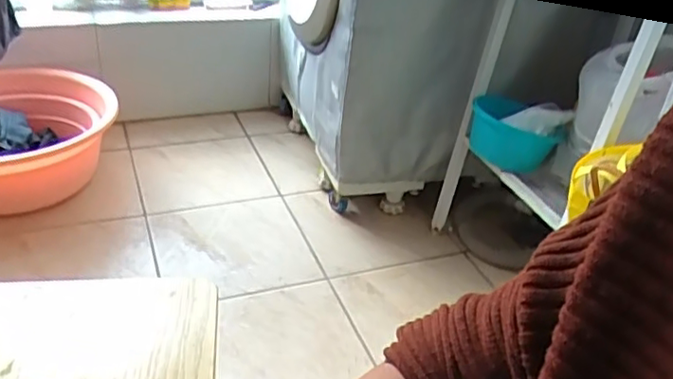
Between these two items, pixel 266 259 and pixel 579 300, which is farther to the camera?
pixel 266 259

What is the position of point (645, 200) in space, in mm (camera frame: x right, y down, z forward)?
(120, 4, 242)

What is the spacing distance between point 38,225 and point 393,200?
75.5 cm

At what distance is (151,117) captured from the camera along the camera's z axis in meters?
1.684

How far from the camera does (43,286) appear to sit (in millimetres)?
531

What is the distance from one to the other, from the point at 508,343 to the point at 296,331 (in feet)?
2.730

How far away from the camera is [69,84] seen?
146.2cm

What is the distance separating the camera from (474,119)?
1197 millimetres

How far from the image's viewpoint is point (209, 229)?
132.0 centimetres

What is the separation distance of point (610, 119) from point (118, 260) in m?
0.891

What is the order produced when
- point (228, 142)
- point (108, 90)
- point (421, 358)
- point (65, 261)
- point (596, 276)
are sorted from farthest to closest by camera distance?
point (228, 142), point (108, 90), point (65, 261), point (421, 358), point (596, 276)

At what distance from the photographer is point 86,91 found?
146.6 cm

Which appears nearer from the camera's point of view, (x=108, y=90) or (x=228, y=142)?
(x=108, y=90)

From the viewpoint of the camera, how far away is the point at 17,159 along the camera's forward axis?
1153mm

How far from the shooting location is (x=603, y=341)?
0.246 m

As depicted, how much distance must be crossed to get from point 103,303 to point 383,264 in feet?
2.583

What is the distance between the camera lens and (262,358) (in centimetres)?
102.4

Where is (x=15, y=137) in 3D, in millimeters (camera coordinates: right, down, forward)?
(-704, -113, 1365)

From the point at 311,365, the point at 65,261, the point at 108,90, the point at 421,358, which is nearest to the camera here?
the point at 421,358

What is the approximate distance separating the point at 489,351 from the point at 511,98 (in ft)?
3.369

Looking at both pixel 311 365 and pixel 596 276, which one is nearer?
pixel 596 276

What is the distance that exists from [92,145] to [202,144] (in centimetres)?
35.0

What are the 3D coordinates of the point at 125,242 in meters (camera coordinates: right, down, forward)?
(-0.419, 0.104, 1.235)
